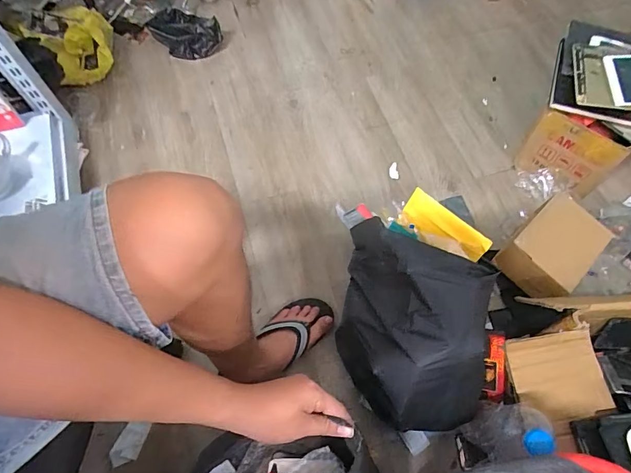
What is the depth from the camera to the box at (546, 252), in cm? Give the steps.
Edges: (589, 213), (520, 289)
Actual span across the line of sight ~ 22.5 cm
Span in pixels = sqrt((589 - 520)**2 + (289 - 213)**2) = 103 px
Focal length ~ 400 px
Distance from the camera = focal length * actual span / span in pixels = 400 * 22.5 / 103 = 87.4 cm
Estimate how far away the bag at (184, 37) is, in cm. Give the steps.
Edges: (145, 25), (222, 43)
Actual span across the line of sight ~ 23.8 cm
Span in pixels = sqrt((222 - 145)**2 + (43 - 25)**2) = 79 px
Distance from the camera = focal length * actual span / span in pixels = 400 * 23.8 / 79 = 120.5 cm
